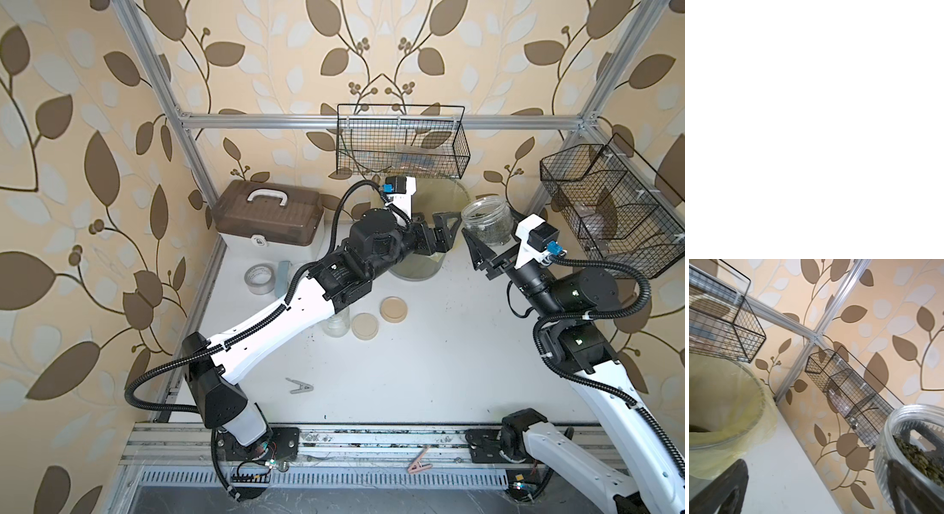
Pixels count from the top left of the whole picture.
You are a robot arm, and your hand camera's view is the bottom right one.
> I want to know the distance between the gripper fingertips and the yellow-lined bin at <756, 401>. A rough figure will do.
31 centimetres
